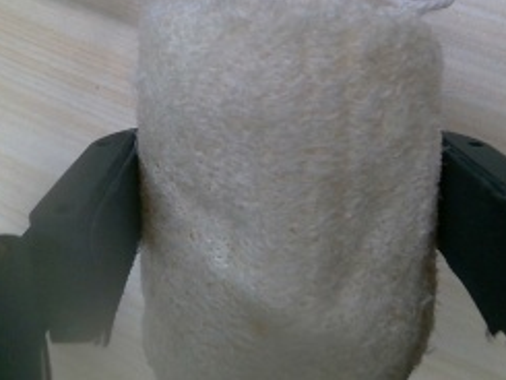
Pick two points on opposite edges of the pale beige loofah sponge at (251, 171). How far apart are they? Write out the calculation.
Real size: about 5.6 cm
Edges: (141, 171), (438, 171)
Size in the image = 438 - 141 = 297 px
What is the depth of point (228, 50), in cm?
7.3
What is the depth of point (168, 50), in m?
0.077
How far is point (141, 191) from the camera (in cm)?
9.0
